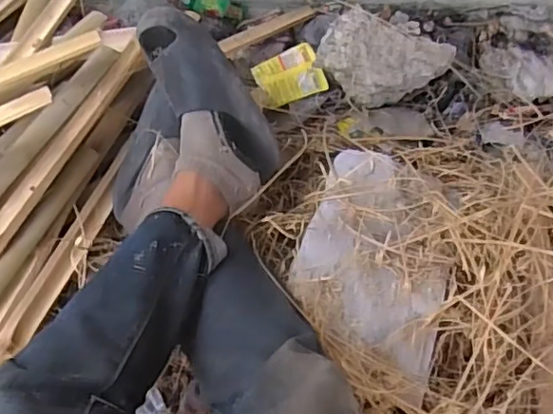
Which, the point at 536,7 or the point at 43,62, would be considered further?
the point at 536,7

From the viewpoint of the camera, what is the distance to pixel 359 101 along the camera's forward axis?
1.085 meters

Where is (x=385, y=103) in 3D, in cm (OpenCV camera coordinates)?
(20.2, -19.1, 109.1)

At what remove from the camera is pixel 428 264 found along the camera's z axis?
0.753m

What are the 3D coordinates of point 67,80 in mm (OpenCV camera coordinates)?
(-313, -190, 884)

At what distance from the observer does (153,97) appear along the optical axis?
2.924ft

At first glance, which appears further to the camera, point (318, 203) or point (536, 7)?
point (536, 7)

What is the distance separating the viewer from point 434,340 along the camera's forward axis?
72.0 cm

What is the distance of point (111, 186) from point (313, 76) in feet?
1.436

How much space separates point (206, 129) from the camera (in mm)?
789

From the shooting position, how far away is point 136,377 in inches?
22.64

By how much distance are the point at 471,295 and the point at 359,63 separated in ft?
1.586

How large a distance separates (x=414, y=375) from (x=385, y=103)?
551 mm

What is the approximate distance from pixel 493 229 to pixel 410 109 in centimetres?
36.0

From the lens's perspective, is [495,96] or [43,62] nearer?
[43,62]

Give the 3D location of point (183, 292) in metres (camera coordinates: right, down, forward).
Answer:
(-0.104, 0.097, 0.661)

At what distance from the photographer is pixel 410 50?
1061mm

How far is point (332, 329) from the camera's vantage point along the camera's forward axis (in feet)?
2.339

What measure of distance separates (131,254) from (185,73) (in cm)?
26.2

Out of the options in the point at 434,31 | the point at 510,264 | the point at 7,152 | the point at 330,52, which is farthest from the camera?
the point at 434,31

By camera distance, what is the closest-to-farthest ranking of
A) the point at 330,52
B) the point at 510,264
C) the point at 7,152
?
the point at 510,264, the point at 7,152, the point at 330,52

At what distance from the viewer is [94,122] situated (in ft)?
2.842

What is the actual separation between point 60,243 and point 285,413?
18.00 inches
